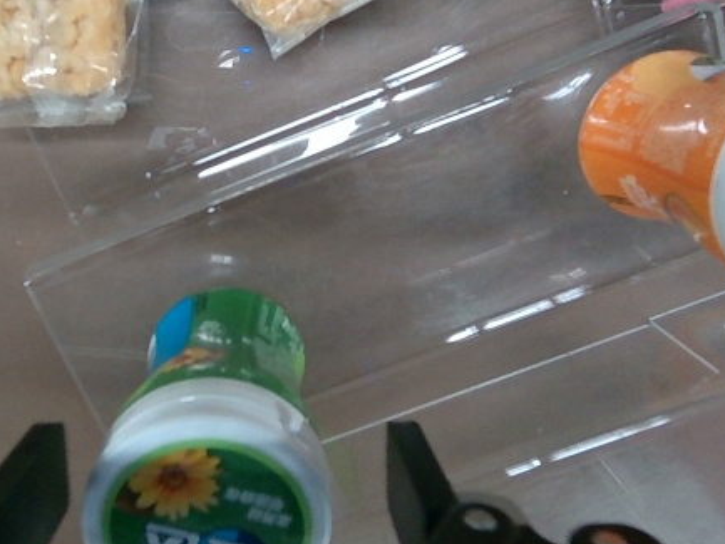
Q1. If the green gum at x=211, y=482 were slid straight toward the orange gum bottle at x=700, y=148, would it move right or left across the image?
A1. right

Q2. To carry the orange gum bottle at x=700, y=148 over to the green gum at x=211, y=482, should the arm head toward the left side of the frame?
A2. yes

